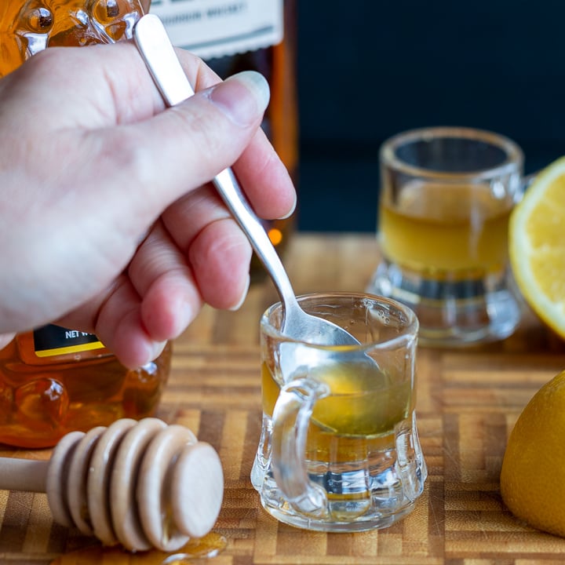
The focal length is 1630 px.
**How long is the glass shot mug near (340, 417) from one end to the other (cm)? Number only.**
6.3

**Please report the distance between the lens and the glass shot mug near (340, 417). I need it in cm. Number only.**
42.6

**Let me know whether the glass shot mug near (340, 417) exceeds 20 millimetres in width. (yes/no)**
Yes.

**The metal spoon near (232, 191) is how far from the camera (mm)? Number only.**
450

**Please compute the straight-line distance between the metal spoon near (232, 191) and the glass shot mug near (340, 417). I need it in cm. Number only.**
7.1

